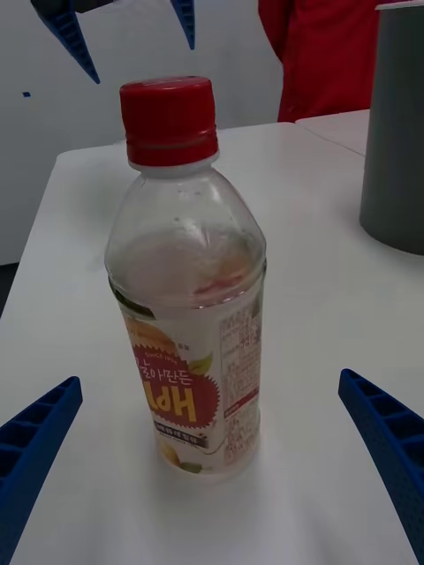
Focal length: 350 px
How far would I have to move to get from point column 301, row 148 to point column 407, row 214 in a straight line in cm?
About 40.9 centimetres.
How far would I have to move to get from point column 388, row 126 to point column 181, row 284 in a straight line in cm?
About 34.1 centimetres.
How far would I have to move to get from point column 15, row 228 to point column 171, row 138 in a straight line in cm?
About 175.3 centimetres.
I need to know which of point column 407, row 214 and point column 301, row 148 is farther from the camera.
Point column 301, row 148.
